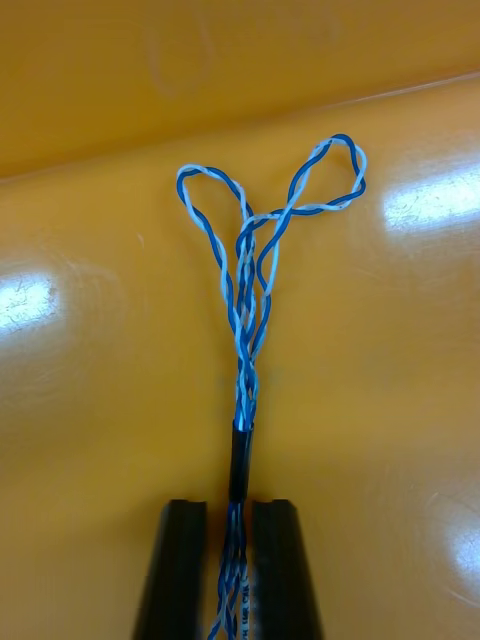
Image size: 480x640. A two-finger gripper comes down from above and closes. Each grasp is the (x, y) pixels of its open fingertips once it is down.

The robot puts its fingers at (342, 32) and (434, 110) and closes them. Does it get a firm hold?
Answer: No

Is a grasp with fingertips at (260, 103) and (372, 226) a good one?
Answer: Yes

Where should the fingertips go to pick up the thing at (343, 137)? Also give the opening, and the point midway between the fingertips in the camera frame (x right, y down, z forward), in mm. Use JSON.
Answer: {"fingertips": [[276, 122], [353, 210]], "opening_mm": 28, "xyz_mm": [20, -37, 96]}

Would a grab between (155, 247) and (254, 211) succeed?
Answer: Yes

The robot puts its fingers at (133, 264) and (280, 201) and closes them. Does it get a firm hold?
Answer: Yes

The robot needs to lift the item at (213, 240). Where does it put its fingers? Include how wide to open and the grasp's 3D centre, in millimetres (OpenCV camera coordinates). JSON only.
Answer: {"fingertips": [[155, 256], [258, 210]], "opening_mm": 28, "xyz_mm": [-6, -21, 97]}

